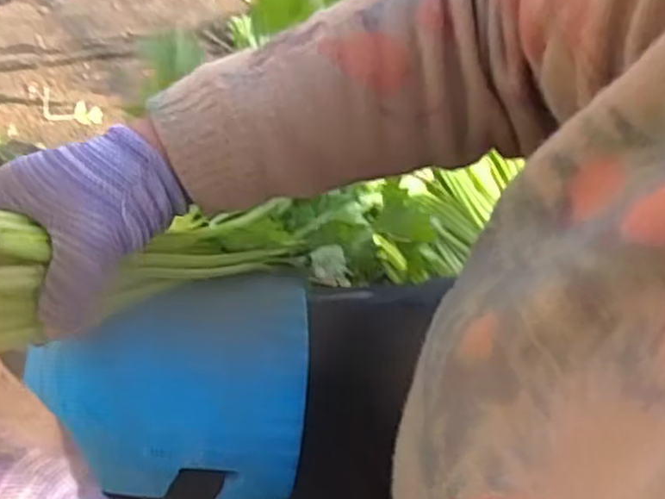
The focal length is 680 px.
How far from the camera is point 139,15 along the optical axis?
1322mm

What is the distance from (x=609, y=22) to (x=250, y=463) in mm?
282

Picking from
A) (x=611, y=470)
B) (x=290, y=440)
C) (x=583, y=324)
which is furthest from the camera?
(x=290, y=440)

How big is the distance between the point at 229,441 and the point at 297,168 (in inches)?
6.50

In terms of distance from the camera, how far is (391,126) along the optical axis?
37.3 cm

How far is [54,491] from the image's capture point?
0.261 metres

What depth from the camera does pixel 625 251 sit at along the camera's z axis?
23.1 centimetres

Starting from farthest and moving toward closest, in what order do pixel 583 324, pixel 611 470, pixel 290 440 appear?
1. pixel 290 440
2. pixel 583 324
3. pixel 611 470

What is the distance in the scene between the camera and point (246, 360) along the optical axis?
0.414 metres

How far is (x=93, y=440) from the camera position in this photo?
379 mm

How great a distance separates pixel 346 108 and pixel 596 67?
114mm

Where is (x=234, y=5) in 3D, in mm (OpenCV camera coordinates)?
(-196, -456, 1364)

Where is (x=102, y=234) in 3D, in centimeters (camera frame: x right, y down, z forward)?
(-11.2, -0.7, 32.1)

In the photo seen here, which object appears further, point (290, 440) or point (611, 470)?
point (290, 440)

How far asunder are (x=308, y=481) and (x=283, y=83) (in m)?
0.240

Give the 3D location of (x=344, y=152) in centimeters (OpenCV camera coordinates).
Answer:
(0.4, -4.9, 37.4)

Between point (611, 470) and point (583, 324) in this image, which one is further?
point (583, 324)

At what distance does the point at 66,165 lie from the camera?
0.335 m

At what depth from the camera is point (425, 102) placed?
1.215 feet

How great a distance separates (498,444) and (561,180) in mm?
107

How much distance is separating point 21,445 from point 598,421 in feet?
0.749

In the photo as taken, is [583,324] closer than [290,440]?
Yes

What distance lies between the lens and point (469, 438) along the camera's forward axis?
0.901 ft
